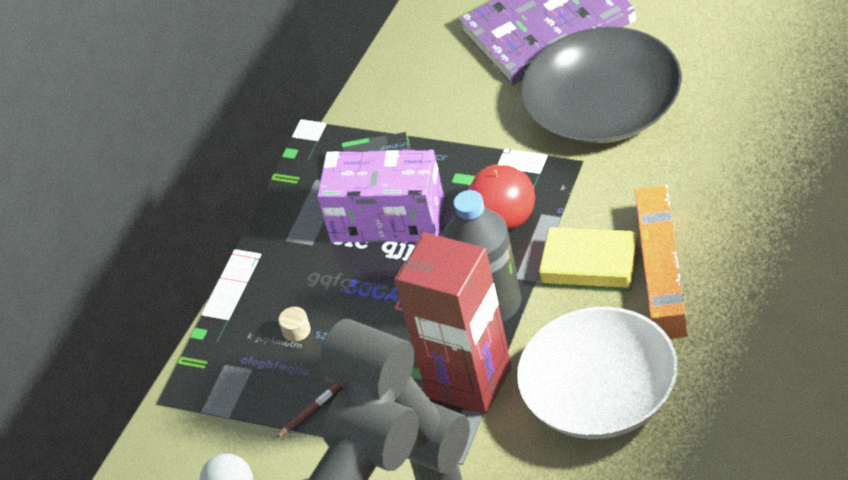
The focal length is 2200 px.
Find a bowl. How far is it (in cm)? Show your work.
Position in the image: (597, 372)
Endpoints: (518, 373), (676, 373)
Apparent span = 676 - 518 = 158 px
True span ≈ 16.8 cm
Depth = focal length · true span / apparent span = 2200 · 16.8 / 158 = 233.9 cm
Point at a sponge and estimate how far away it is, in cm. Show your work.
Position in the image: (589, 259)
Endpoints: (542, 256), (636, 261)
Apparent span = √((636 - 542)² + (261 - 256)²) = 94 px
True span ≈ 10.6 cm
Depth = focal length · true span / apparent span = 2200 · 10.6 / 94 = 248.1 cm
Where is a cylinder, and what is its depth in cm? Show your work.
Position in the image: (294, 324)
Endpoints: (288, 308), (299, 340)
Apparent span = √((299 - 288)² + (340 - 308)²) = 34 px
True span ≈ 3.8 cm
Depth = focal length · true span / apparent span = 2200 · 3.8 / 34 = 245.9 cm
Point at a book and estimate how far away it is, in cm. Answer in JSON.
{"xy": [535, 27], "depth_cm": 272.9}
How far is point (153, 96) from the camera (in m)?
2.930
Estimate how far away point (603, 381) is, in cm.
237.6
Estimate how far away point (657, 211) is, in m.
2.474
